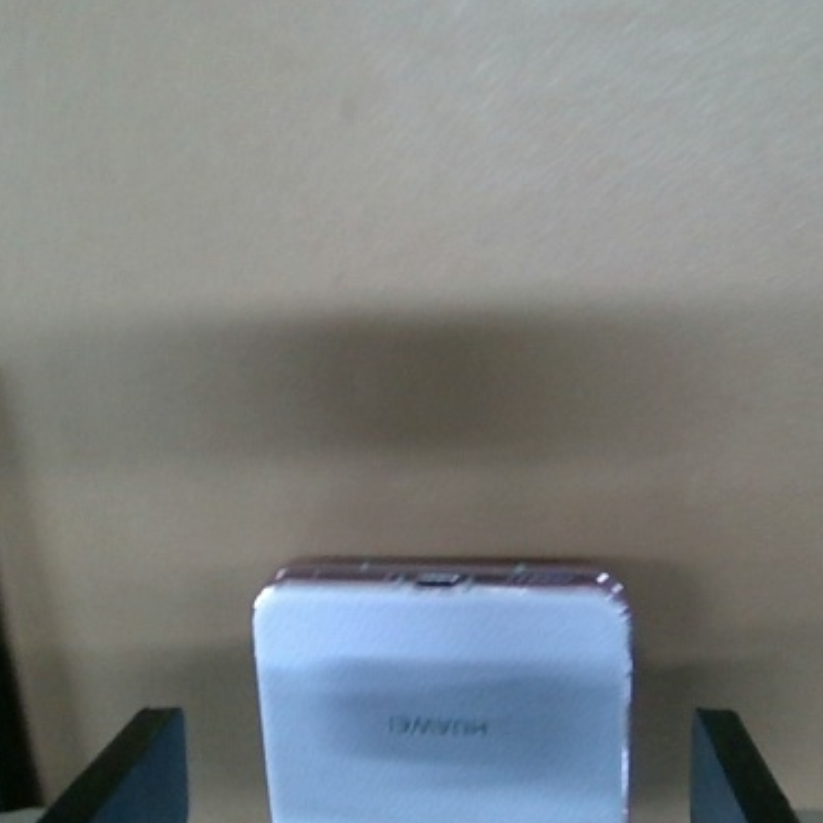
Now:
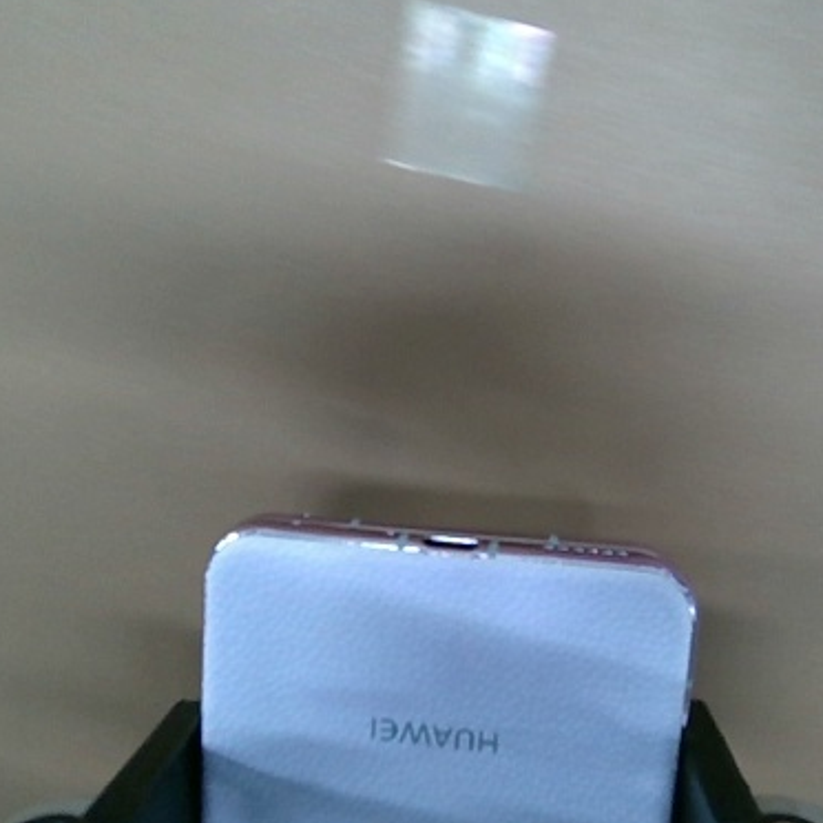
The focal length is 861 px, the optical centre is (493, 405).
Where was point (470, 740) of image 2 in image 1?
moved
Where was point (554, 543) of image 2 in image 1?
moved
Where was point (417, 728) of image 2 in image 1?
moved
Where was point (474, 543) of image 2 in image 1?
moved
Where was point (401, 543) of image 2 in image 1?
moved
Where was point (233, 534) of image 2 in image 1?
moved
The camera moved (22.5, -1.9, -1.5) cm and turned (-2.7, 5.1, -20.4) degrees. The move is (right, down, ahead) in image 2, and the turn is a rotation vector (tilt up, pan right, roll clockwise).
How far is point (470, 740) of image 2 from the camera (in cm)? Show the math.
In image 1: it moved, so can't triangulate
Depth by eye ~ 12.8 cm
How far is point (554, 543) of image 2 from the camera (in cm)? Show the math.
In image 1: it moved, so can't triangulate
Depth by eye ~ 13.8 cm
